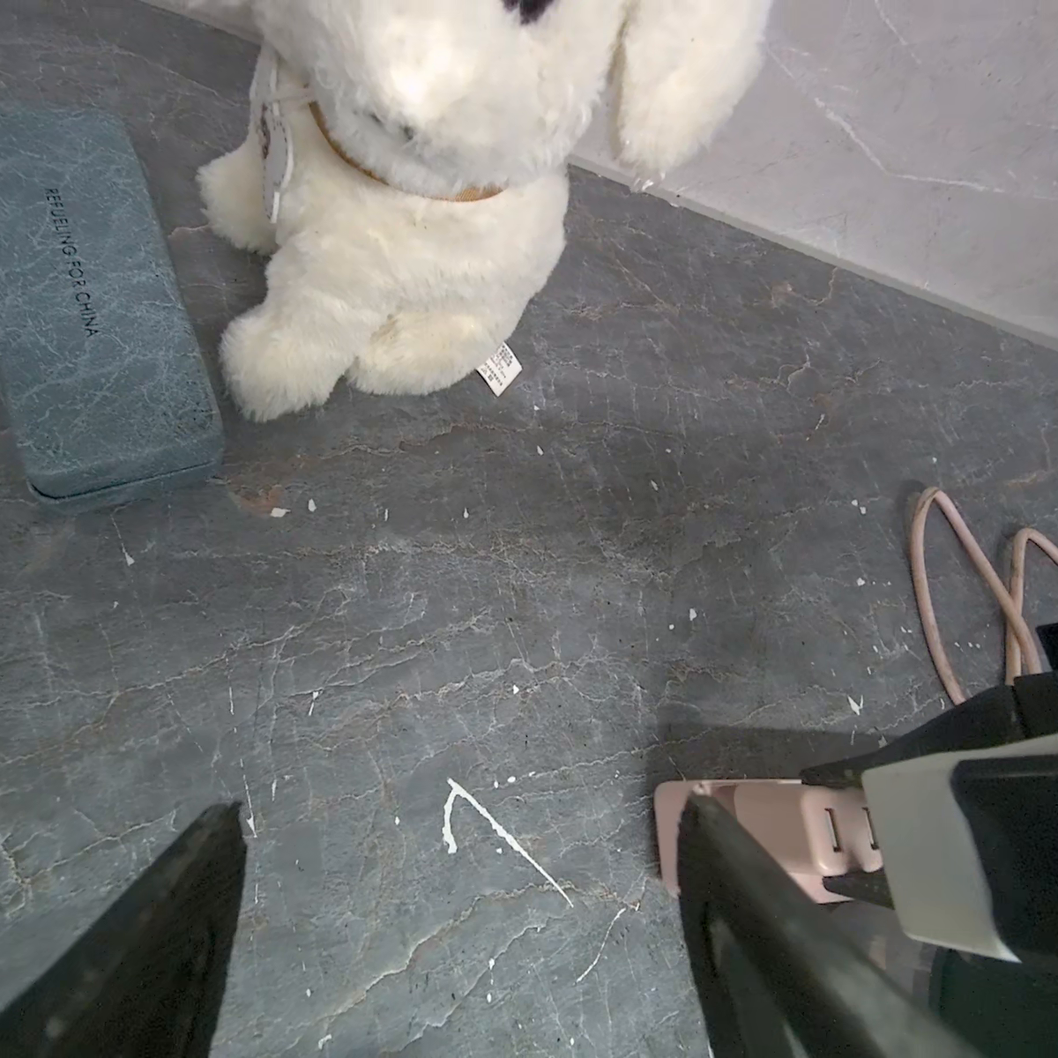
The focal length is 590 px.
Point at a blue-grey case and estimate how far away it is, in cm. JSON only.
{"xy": [88, 324], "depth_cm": 22.1}
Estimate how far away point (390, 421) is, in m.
0.29
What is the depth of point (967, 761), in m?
0.11
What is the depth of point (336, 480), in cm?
27.0
